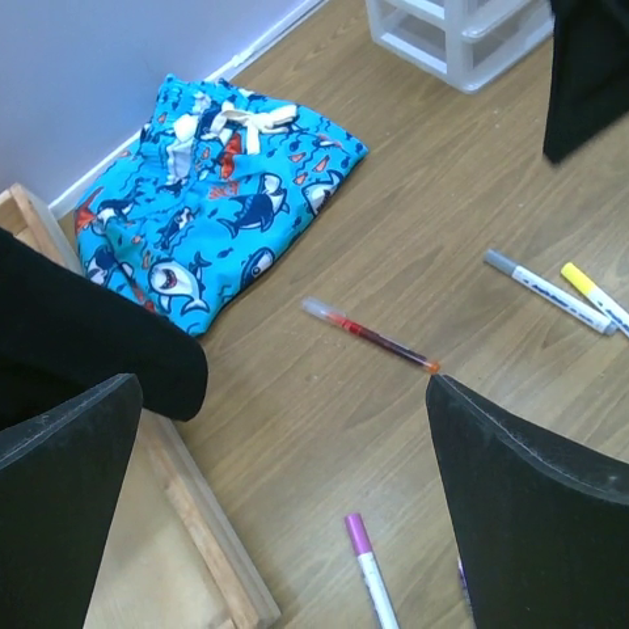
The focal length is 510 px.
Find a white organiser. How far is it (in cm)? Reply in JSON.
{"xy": [464, 42], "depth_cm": 50.2}
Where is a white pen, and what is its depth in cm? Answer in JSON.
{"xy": [493, 258], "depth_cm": 46.0}
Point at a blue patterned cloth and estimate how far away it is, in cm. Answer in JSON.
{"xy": [231, 169], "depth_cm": 55.7}
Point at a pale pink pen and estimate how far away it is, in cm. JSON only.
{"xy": [354, 520], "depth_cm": 40.2}
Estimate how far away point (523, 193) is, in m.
0.488
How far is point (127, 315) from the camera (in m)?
0.329
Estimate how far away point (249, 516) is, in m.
0.433
